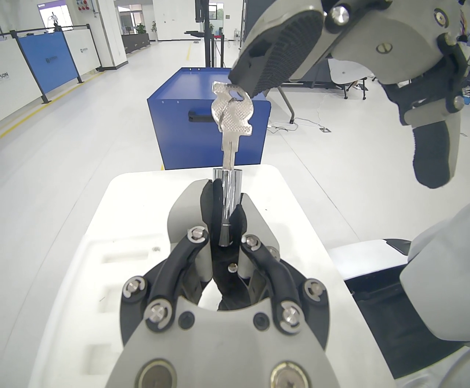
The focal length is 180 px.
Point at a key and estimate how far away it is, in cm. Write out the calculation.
Pixel: (232, 113)
Opposite edges: (228, 169), (233, 84)
Span in pixels = sqrt((233 - 228)**2 + (169 - 84)**2) = 85 px
Physical span ~ 5.1 cm
Distance = focal length * physical span / span in pixels = 180 * 5.1 / 85 = 10.8 cm
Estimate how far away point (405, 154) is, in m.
1.99
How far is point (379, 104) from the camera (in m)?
3.28
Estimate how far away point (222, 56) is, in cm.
375.0
